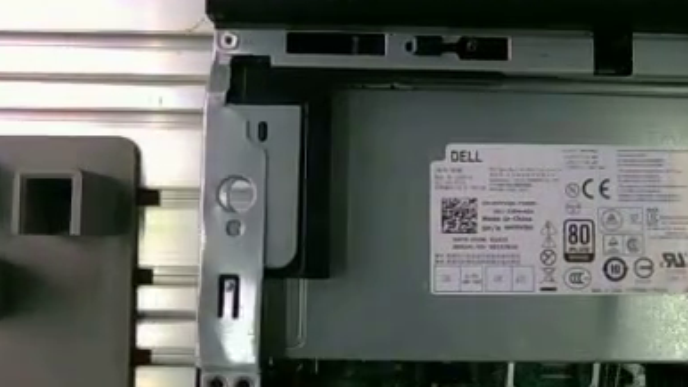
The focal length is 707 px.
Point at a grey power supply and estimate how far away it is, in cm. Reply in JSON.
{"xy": [533, 223], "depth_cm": 20.0}
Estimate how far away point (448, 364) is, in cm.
33.6
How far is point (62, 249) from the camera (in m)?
0.346
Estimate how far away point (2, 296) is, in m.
0.343
